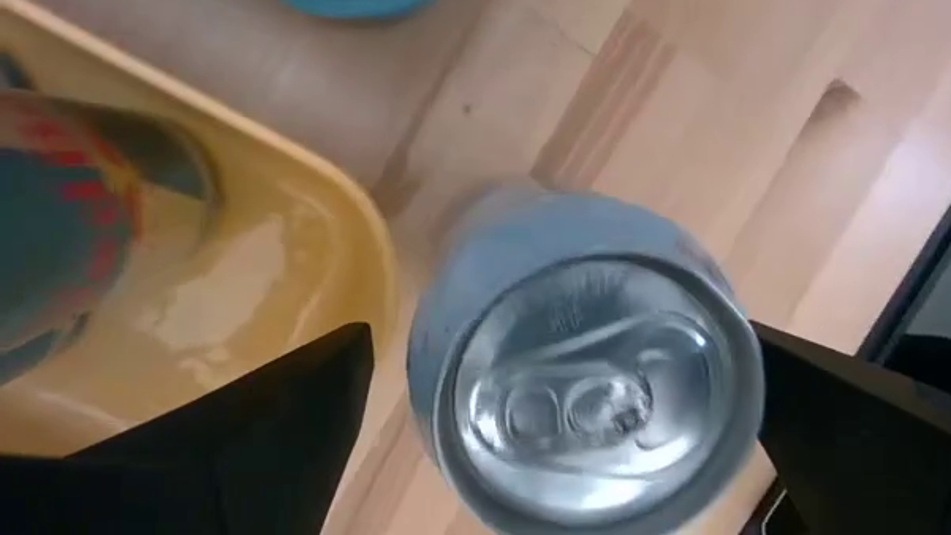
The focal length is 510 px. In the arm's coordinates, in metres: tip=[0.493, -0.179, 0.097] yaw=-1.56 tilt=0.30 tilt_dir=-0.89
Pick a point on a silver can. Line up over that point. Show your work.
Silver can: at (586, 368)
Where the gripper would land: (557, 343)
Error right in the image ≈ -0.004 m
Error up in the image ≈ 0.005 m, after correcting for the viewing angle (in raw pixels, the point is below the landing spot)
Image right, in the arm's axes = (cos(yaw), sin(yaw)) = (cos(-1.56), sin(-1.56)) = (0.011, -1.000)
Image up, in the arm's axes = (-sin(yaw), cos(yaw)) = (1.000, 0.011)
Move = error right × image right + error up × image up = -0.004 × (0.011, -1.000) + 0.005 × (1.000, 0.011) = (0.005, 0.004) m
Target = tip + move = (0.493, -0.179) + (0.005, 0.004) = (0.498, -0.175) m
Distance to move = √(0.005² + 0.004²) = 0.006 m
Lined up before the move (within 0.02 m)? 0.006 < 0.02, so yes
